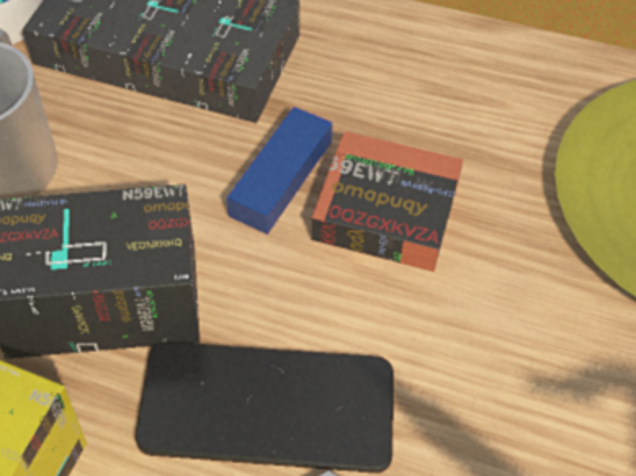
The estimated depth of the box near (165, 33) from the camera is 0.69 metres.
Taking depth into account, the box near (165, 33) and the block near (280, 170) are 0.14 metres apart.
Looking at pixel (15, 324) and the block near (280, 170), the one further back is the block near (280, 170).
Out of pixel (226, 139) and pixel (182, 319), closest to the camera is pixel (182, 319).
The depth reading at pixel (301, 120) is 0.67 metres.
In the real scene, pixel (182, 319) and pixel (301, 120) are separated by 0.17 metres, point to point.
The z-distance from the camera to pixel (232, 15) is 0.70 metres.
